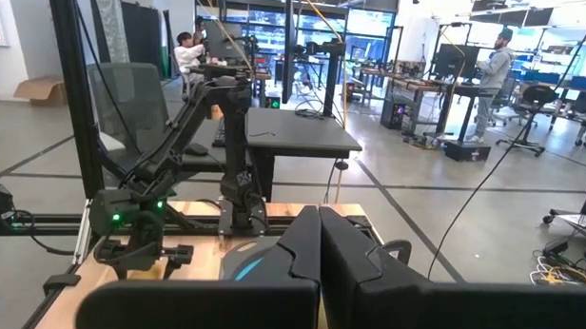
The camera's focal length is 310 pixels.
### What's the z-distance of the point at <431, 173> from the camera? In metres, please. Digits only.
3.74

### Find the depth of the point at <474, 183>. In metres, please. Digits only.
3.61

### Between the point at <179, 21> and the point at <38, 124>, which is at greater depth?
point at <179, 21>

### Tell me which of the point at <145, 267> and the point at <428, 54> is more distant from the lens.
point at <428, 54>

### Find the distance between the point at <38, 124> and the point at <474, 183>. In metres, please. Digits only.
5.44

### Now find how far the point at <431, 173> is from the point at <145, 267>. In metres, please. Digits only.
3.71

